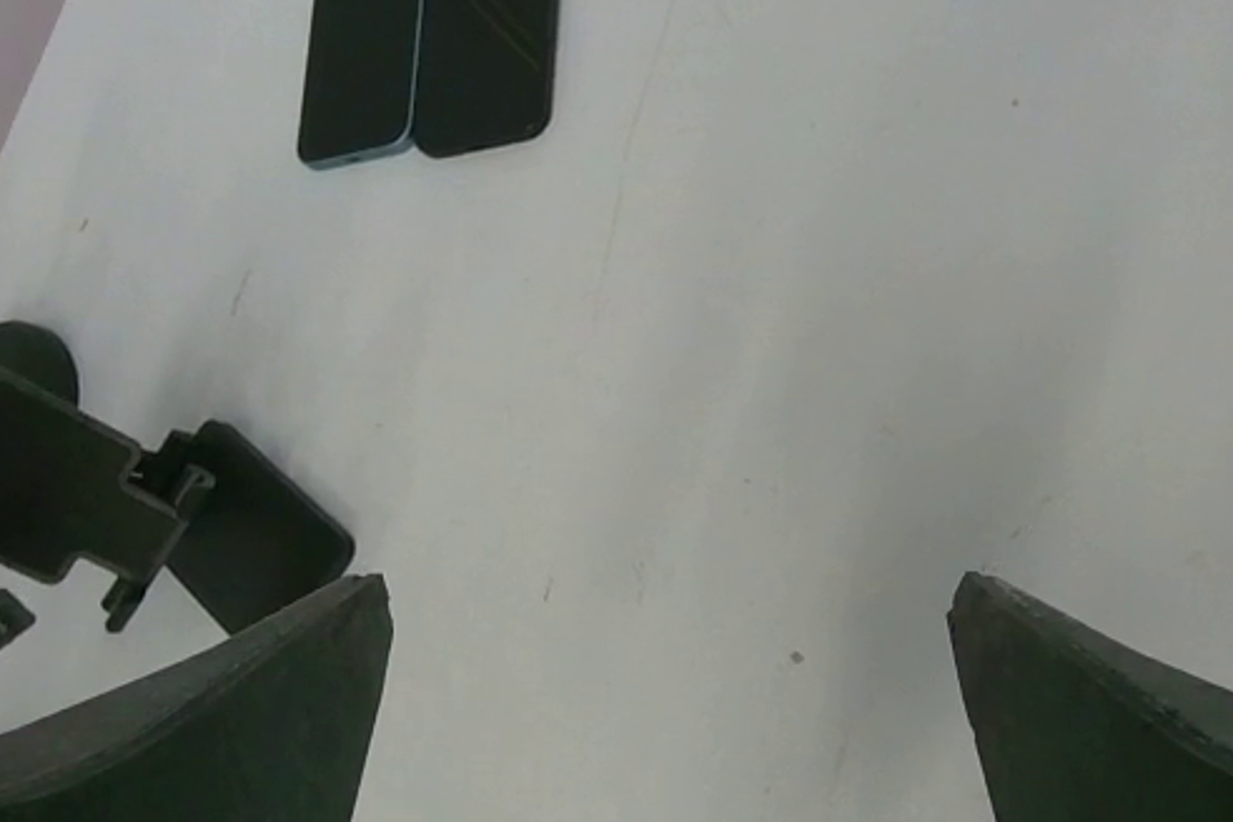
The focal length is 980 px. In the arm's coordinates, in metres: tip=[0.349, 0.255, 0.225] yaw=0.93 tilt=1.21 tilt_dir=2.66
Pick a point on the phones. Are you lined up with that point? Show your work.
Phones: pixel (427, 16)
Going straight down, the gripper lands at: (914, 691)
Error right in the picture ~ -0.206 m
Error up in the picture ~ 0.329 m
Picture right, in the arm's axes = (cos(yaw), sin(yaw)) = (cos(0.93), sin(0.93)) = (0.598, 0.802)
Picture up, in the arm's axes = (-sin(yaw), cos(yaw)) = (-0.802, 0.598)
Move = error right * picture right + error up * picture up = -0.206 * (0.598, 0.802) + 0.329 * (-0.802, 0.598) = (-0.387, 0.032) m
Target = tip + move = (0.349, 0.255) + (-0.387, 0.032) = (-0.038, 0.287) m
Length of the move = sqrt((-0.387)**2 + 0.032**2) = 0.388 m
Lined up (within 0.02 m)? 0.388 >= 0.02, so no
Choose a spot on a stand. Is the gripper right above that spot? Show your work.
Stand: pixel (116, 507)
Going straight down, the gripper lands at: (914, 691)
Error right in the picture ~ -0.313 m
Error up in the picture ~ 0.082 m
Picture right, in the arm's axes = (cos(yaw), sin(yaw)) = (cos(0.93), sin(0.93)) = (0.598, 0.802)
Picture up, in the arm's axes = (-sin(yaw), cos(yaw)) = (-0.802, 0.598)
Move = error right * picture right + error up * picture up = -0.313 * (0.598, 0.802) + 0.082 * (-0.802, 0.598) = (-0.253, -0.202) m
Target = tip + move = (0.349, 0.255) + (-0.253, -0.202) = (0.096, 0.053) m
Length of the move = sqrt((-0.253)**2 + (-0.202)**2) = 0.324 m
Lined up (within 0.02 m)? 0.324 >= 0.02, so no
